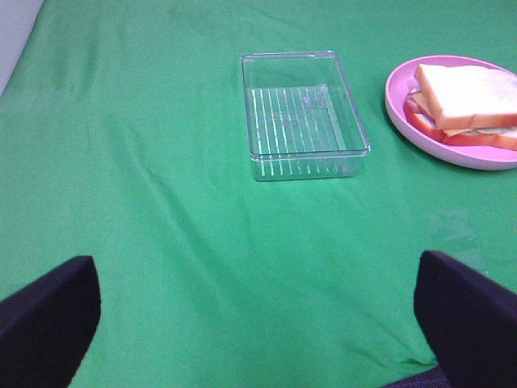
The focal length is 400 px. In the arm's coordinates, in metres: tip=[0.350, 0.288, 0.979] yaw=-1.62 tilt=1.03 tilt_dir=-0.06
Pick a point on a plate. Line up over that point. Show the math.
Plate: pixel (480, 158)
Going straight down, the gripper lands: below the picture
Offset right in the picture ≈ 0.261 m
Offset up in the picture ≈ 0.245 m
Picture right, in the arm's axes = (cos(yaw), sin(yaw)) = (cos(-1.62), sin(-1.62)) = (-0.049, -0.999)
Picture up, in the arm's axes = (-sin(yaw), cos(yaw)) = (0.999, -0.049)
Move = offset right × picture right + offset up × picture up = 0.261 × (-0.049, -0.999) + 0.245 × (0.999, -0.049) = (0.232, -0.273) m
New position = tip + move = (0.350, 0.288) + (0.232, -0.273) = (0.582, 0.015) m
Distance to move = √(0.232² + (-0.273)²) = 0.358 m
Already lined up (within 0.02 m)? 0.358 ≥ 0.02, so no
